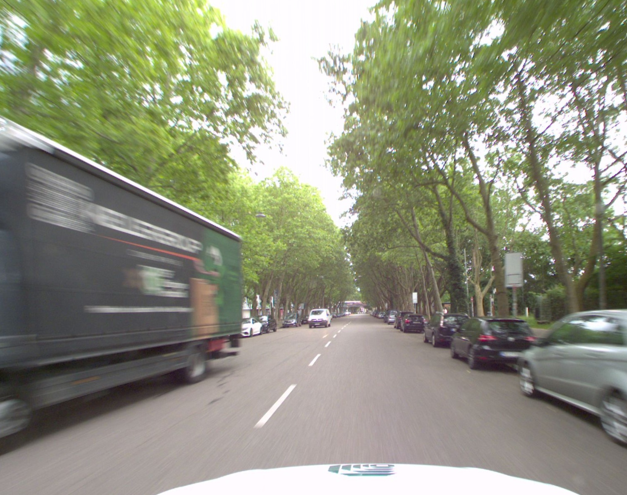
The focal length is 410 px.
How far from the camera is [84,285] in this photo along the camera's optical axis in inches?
241

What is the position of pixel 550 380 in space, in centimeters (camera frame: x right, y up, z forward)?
(383, -209, 600)

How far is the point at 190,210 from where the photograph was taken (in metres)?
9.62

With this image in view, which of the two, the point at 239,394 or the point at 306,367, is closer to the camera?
the point at 239,394

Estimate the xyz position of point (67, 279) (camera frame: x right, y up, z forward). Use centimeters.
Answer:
(-324, -46, 583)

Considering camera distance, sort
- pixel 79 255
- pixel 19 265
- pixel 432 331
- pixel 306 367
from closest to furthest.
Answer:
pixel 19 265
pixel 79 255
pixel 306 367
pixel 432 331

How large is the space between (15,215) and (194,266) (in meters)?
4.31

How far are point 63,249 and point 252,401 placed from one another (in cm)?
352

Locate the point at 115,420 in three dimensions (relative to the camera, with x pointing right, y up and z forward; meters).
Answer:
(-2.87, -2.51, 5.98)

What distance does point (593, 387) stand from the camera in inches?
185

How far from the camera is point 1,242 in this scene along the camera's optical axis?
5.26 metres

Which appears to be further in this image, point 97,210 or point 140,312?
point 140,312

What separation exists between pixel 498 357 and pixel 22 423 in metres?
9.49

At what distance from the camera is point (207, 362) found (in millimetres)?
10005

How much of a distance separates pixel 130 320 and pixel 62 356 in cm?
152

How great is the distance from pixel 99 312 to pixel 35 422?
1.66 m

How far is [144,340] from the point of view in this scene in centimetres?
733

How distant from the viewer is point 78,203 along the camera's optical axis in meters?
6.19

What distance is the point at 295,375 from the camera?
9.67 metres

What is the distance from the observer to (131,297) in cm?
716

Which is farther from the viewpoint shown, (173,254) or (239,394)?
(173,254)

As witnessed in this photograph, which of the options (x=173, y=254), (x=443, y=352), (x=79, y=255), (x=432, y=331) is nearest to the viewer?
(x=79, y=255)

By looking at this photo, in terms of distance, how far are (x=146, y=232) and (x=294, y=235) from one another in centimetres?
3697
